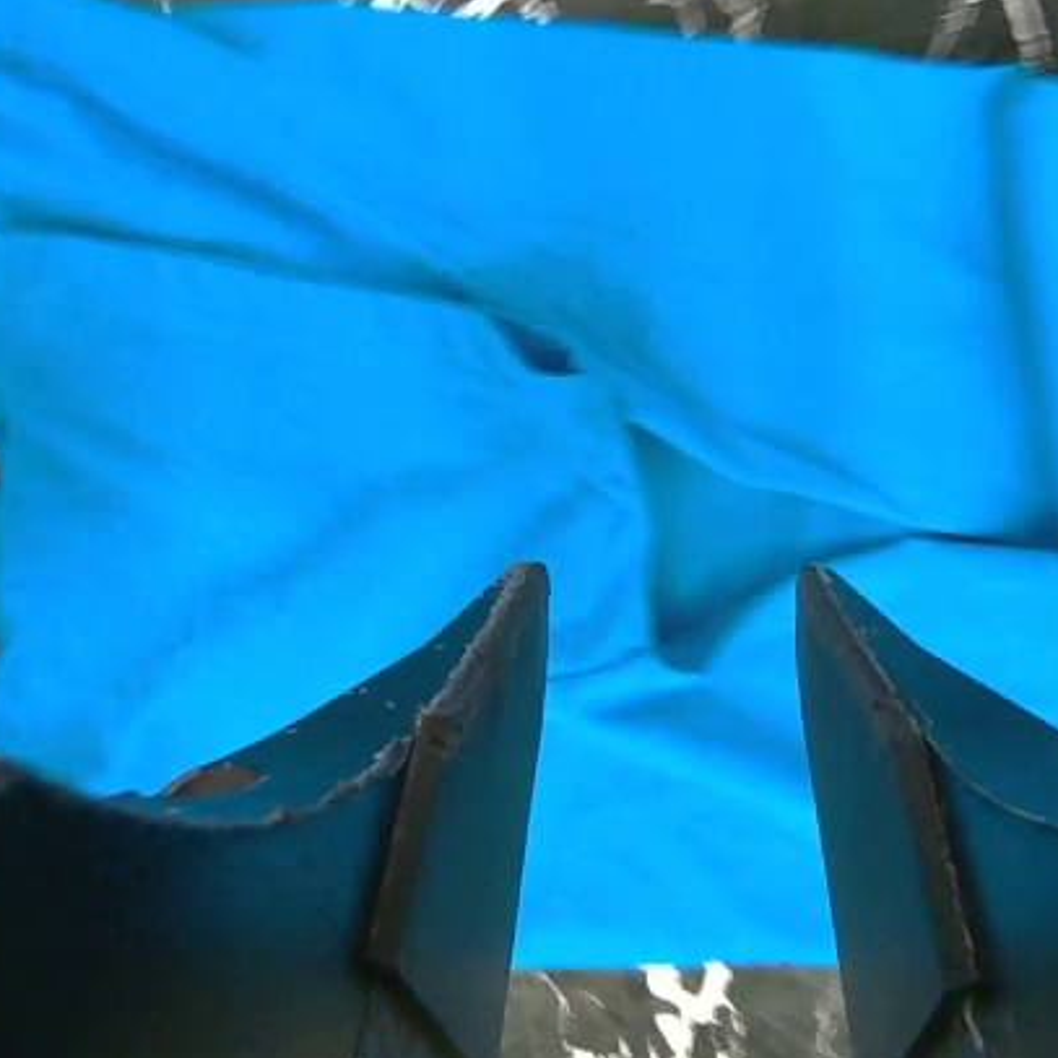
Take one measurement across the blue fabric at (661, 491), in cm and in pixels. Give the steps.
Real span ≈ 24.0 cm
Edges: (613, 962), (707, 41)
Span in pixels = √((707 - 613)² + (962 - 41)²) = 926 px
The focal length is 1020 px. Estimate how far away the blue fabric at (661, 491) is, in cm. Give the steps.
Distance = focal length × real span / span in pixels = 1020 × 24.0 / 926 = 26.4 cm
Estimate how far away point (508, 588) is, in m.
0.137
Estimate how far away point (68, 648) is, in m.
0.264
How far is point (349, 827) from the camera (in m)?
0.063
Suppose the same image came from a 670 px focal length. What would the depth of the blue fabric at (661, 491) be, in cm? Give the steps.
Distance = focal length × real span / span in pixels = 670 × 24.0 / 926 = 17.4 cm
